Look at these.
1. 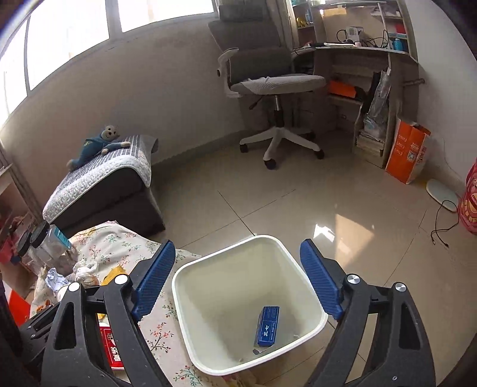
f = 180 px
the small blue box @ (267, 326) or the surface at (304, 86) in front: the small blue box @ (267, 326)
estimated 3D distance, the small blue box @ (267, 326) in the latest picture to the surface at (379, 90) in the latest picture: 1074 millimetres
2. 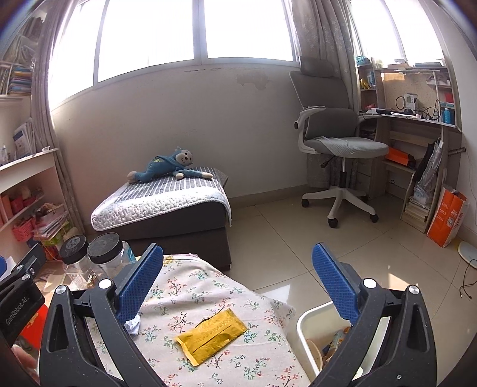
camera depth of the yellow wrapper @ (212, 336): 251 millimetres
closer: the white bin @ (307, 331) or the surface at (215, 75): the white bin @ (307, 331)
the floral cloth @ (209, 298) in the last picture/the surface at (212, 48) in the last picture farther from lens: the surface at (212, 48) in the last picture
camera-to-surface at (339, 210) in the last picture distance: 1135 millimetres
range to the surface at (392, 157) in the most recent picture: 1042 millimetres
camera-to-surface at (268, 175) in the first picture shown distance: 974 millimetres
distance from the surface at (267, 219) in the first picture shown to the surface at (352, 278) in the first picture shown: 672 millimetres
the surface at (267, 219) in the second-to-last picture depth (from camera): 736 millimetres
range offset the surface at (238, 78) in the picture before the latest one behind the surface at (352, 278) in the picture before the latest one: 888 millimetres
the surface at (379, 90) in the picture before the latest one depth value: 601 millimetres
